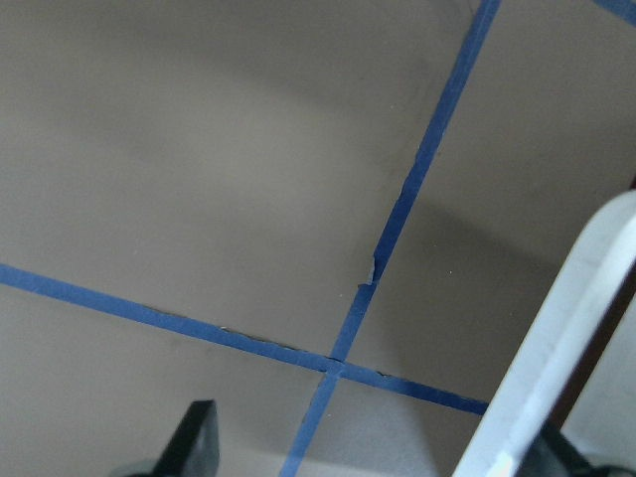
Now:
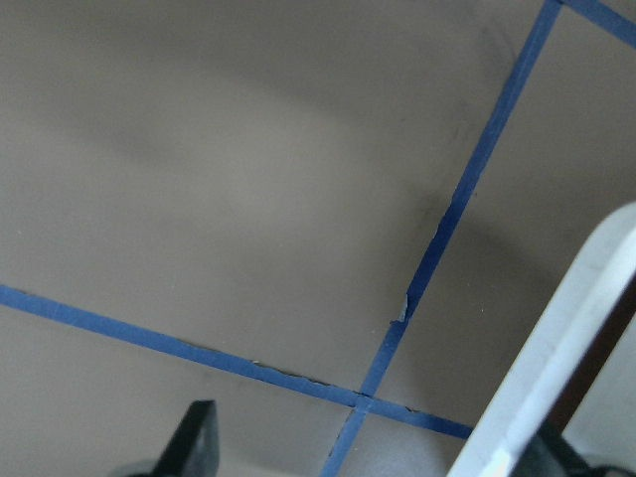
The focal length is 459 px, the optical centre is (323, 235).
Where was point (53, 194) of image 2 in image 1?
[10, 159]
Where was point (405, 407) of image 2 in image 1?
[377, 372]
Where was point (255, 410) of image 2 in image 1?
[226, 377]
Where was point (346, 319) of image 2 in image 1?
[313, 283]
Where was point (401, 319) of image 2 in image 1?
[369, 282]
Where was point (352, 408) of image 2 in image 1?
[323, 374]
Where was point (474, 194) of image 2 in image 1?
[438, 153]
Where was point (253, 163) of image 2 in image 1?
[212, 125]
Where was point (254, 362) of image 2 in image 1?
[222, 328]
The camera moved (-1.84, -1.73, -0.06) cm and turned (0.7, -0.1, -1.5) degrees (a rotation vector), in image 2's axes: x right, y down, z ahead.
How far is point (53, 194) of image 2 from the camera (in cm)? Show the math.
Match in image 1: (10, 159)
Lens distortion: small
Without the rotation = (10, 159) rotated by (-0.7, 0.1, 1.5) degrees = (14, 157)
Parallax in x = 14 - 53 = -39 px
Pixels from centre = 14 - 323 = -309 px
Depth = (focal length · move right - pixels from centre · move ahead) / parallax = (459 · (-1.84) - (-309) · (-0.06)) / (-39) = (-844.56 - 18.54) / (-39) = -863.1 / (-39) = 22.1 cm
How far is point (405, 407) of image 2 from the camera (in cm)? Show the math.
Match in image 1: (377, 372)
Lens distortion: small
Without the rotation = (377, 372) rotated by (-0.7, 0.1, 1.5) degrees = (374, 380)
Parallax in x = 374 - 405 = -31 px
Pixels from centre = 374 - 323 = 51 px
Depth = (focal length · move right - pixels from centre · move ahead) / parallax = (459 · (-1.84) - 51 · (-0.06)) / (-31) = (-844.56 - (-3.06)) / (-31) = -841.5 / (-31) = 27.1 cm
